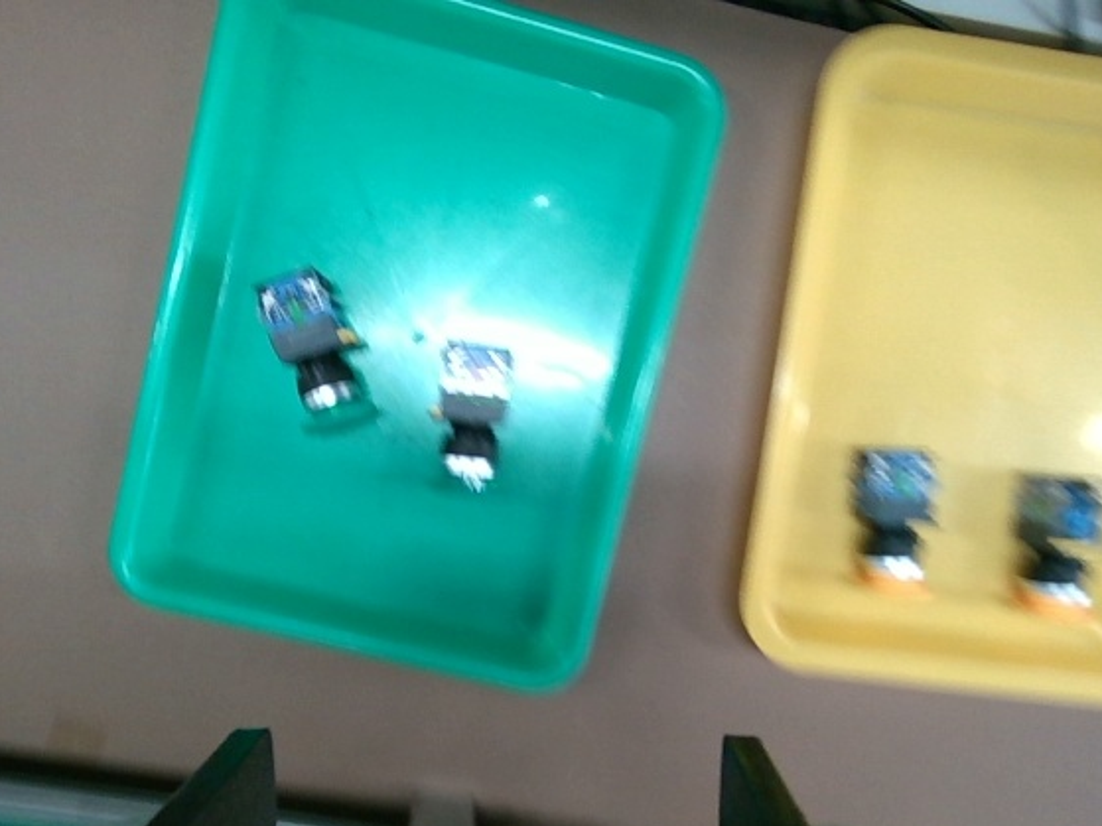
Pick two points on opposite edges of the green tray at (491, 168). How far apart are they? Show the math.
True span ≈ 25.1 cm
Edges: (168, 270), (657, 379)
Apparent span = sqrt((657 - 168)^2 + (379 - 270)^2) = 501 px
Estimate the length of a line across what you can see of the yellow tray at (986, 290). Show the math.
True span ≈ 33.9 cm
Edges: (955, 687), (1030, 51)
Apparent span = sqrt((1030 - 955)^2 + (687 - 51)^2) = 640 px
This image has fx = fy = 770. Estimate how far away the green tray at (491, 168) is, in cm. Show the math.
Distance from the camera = focal length * true span / apparent span = 770 * 25.1 / 501 = 38.6 cm
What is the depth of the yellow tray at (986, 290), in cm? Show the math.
Distance from the camera = focal length * true span / apparent span = 770 * 33.9 / 640 = 40.8 cm
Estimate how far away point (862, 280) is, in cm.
41.7
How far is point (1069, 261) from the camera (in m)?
0.422
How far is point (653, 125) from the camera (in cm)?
40.5
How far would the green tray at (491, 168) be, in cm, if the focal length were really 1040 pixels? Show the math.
Distance from the camera = focal length * true span / apparent span = 1040 * 25.1 / 501 = 52.1 cm
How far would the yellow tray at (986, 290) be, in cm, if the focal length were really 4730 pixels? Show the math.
Distance from the camera = focal length * true span / apparent span = 4730 * 33.9 / 640 = 250.5 cm
